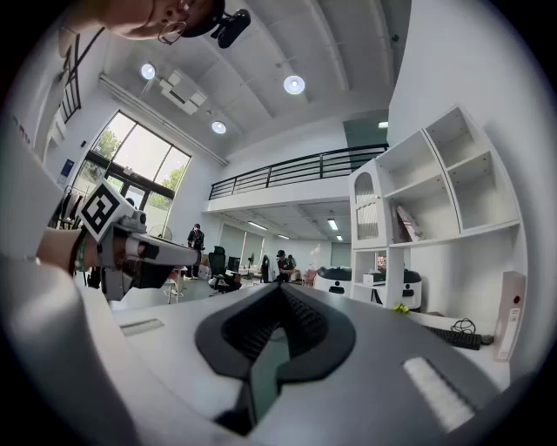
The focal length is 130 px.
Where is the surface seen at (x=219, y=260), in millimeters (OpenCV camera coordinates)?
(-1264, 842, 2521)

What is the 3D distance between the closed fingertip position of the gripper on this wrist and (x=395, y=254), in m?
0.918

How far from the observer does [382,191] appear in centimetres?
73.8

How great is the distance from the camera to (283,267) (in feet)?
9.951

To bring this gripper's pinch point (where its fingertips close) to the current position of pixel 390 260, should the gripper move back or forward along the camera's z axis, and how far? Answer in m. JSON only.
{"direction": "forward", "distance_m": 0.519}

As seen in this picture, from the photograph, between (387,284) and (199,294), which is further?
(199,294)

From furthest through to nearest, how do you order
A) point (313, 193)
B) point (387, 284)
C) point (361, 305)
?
point (313, 193), point (387, 284), point (361, 305)

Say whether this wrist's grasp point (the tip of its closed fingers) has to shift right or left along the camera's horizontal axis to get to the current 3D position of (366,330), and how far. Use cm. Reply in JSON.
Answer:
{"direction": "right", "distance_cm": 4.7}

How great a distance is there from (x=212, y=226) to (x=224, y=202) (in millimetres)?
1551

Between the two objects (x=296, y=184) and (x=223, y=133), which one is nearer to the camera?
(x=296, y=184)

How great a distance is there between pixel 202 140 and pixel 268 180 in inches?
133.08

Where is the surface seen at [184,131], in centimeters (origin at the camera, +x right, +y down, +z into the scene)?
(-338.3, -309.7, 347.0)

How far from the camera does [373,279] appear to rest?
2.244 feet

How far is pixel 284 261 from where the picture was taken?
312.5cm

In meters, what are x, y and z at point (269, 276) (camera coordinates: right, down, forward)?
(-0.162, 0.804, 1.788)

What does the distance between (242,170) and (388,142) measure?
4.340 metres

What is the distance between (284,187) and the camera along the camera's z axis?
3.050 meters

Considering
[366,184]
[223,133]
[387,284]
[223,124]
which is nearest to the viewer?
[387,284]

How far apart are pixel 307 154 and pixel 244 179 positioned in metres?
2.136

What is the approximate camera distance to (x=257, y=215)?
478.2cm

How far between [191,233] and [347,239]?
573.5cm

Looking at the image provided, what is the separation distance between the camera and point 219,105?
342.3 cm

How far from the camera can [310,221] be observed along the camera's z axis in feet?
14.550

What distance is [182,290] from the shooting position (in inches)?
94.11

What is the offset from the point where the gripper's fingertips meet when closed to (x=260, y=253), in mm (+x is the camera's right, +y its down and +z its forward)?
(-961, 1530, 6099)

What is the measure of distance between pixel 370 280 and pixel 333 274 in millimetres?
694

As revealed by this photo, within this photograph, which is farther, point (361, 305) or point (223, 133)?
point (223, 133)
